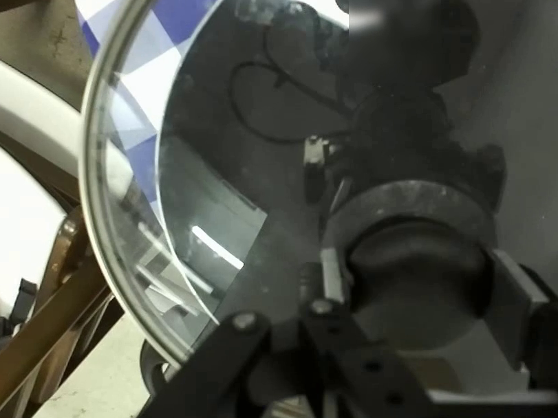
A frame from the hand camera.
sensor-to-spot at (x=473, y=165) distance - 181 millimeters
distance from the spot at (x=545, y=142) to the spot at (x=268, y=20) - 109 millimeters
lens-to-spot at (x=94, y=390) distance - 1587 millimeters
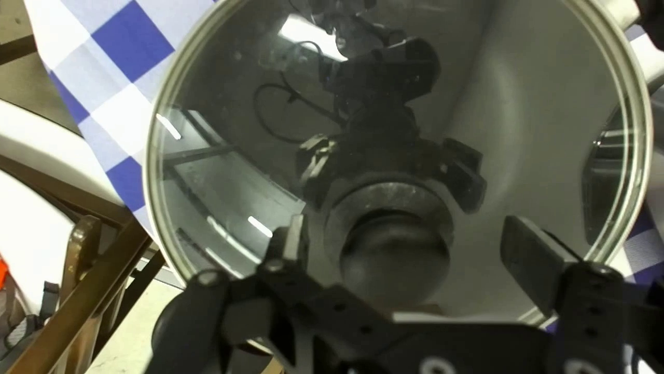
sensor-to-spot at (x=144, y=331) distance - 1421 millimeters
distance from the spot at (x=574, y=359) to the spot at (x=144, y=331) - 1619 millimeters
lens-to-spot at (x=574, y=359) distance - 75 millimeters
